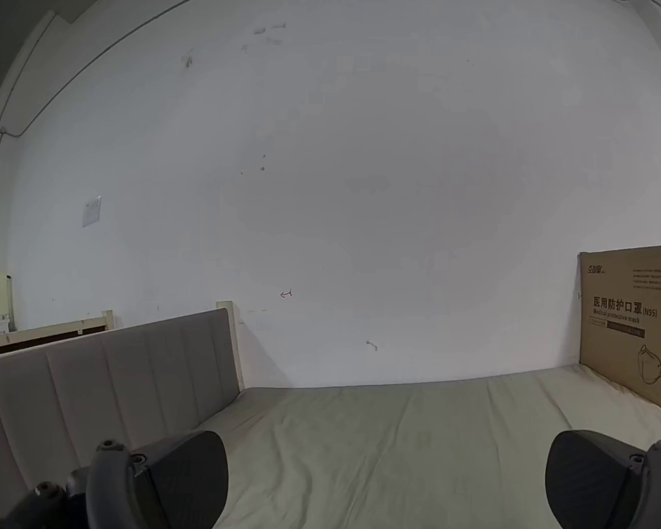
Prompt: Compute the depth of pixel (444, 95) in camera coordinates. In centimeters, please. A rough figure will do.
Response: About 106 cm

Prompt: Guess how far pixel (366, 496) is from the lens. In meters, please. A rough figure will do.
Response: About 0.43 m

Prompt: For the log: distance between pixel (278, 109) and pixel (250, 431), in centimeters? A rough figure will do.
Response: About 128 cm

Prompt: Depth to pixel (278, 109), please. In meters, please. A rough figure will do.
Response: About 1.21 m

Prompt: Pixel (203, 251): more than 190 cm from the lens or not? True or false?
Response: False

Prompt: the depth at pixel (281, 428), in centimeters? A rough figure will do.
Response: About 77 cm

